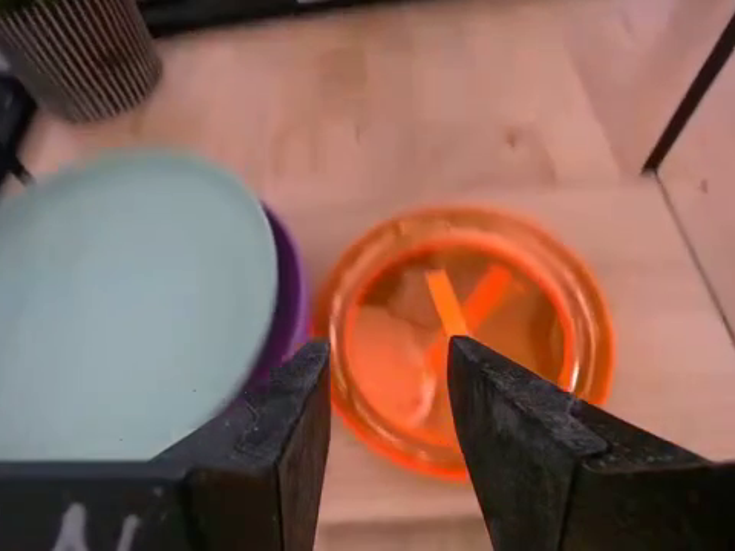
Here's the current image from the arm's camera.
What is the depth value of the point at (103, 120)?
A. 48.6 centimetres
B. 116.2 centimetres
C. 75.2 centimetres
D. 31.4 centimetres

A. 48.6 centimetres

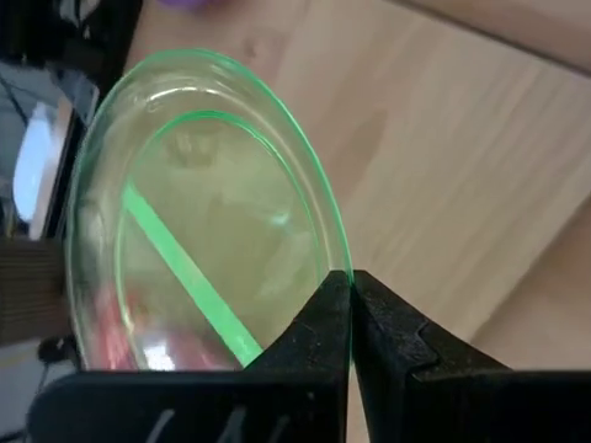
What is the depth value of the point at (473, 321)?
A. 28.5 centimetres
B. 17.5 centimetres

B. 17.5 centimetres

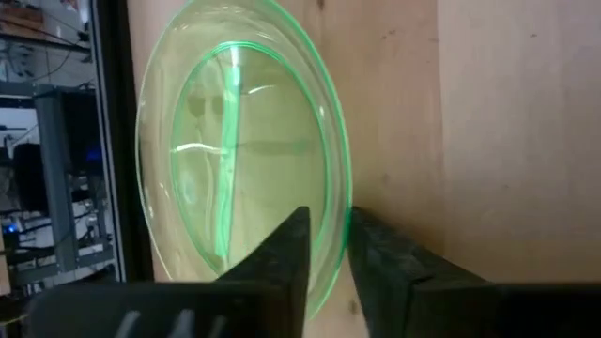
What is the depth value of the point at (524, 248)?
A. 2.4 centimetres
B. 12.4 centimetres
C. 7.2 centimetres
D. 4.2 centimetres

C. 7.2 centimetres

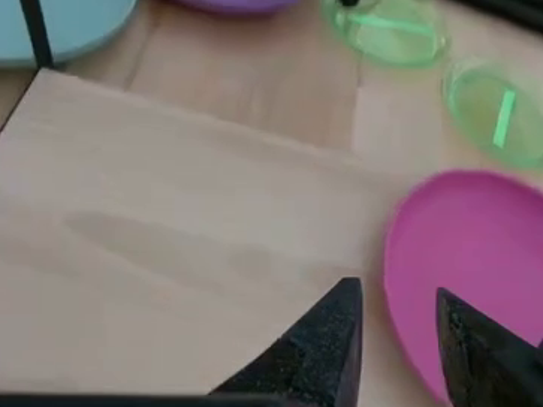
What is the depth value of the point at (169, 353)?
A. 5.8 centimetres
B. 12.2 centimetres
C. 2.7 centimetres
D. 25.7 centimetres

D. 25.7 centimetres

